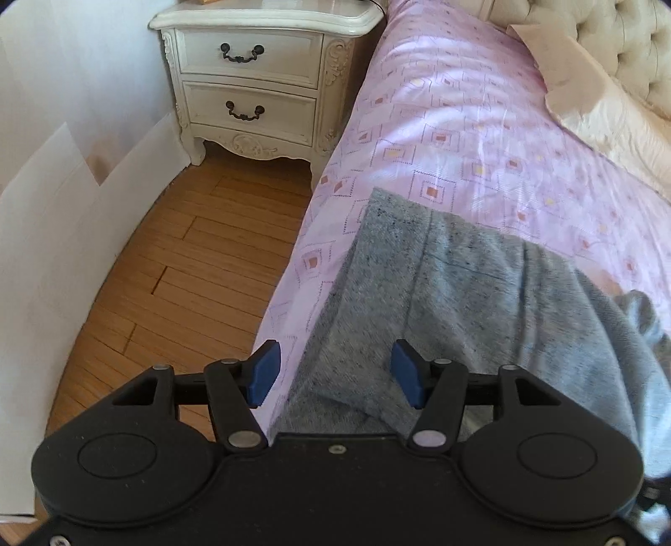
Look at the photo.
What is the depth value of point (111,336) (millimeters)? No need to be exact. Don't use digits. Six hundred forty-five millimetres
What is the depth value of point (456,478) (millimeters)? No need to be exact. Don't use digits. Forty-eight millimetres
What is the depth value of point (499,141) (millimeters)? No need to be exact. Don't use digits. Three hundred two millimetres
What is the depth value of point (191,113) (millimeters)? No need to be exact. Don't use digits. Seven hundred fifty-eight millimetres
